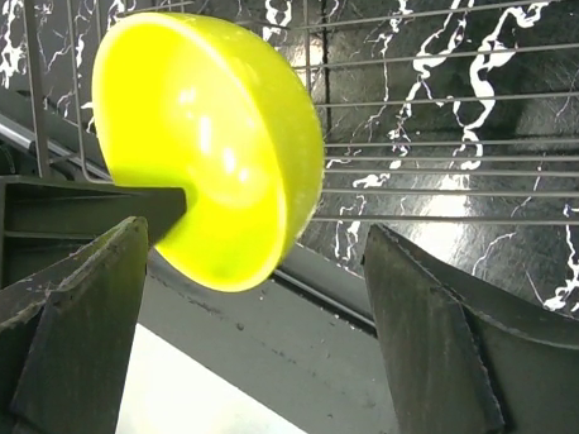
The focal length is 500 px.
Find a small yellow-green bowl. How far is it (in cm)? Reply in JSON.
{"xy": [205, 113], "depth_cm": 21.4}
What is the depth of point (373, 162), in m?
0.393
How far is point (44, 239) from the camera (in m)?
0.192
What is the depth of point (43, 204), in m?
0.204
